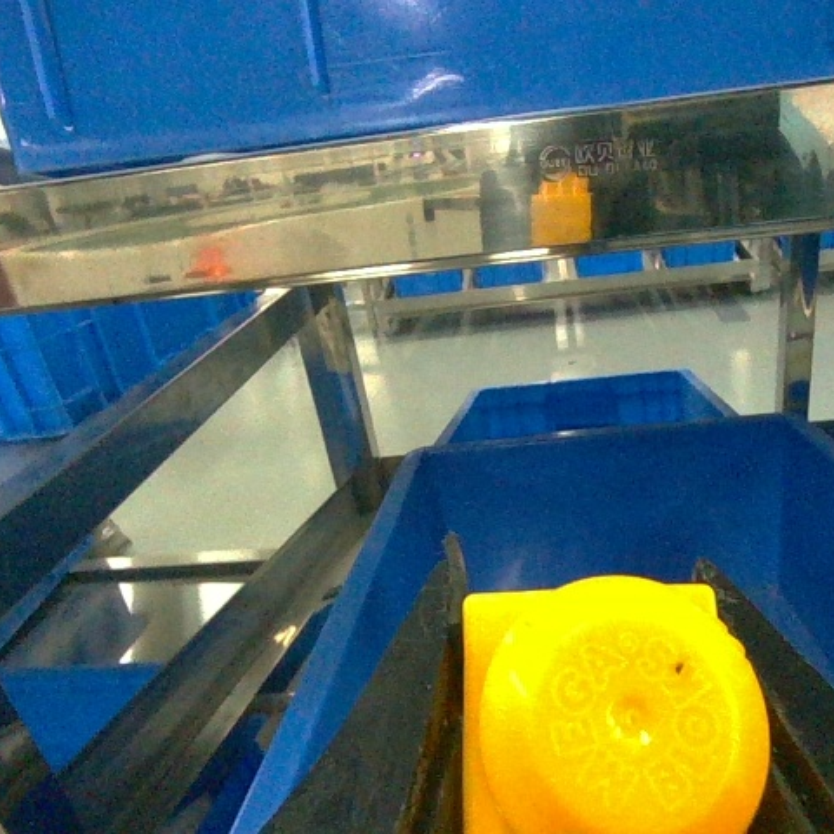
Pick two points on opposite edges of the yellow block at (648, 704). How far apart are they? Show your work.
Real span: about 3.1 cm
Edge pixels: (464, 704), (765, 704)
Apparent span = 765 - 464 = 301 px
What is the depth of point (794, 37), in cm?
25.0
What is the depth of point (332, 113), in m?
0.266
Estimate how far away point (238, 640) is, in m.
0.685
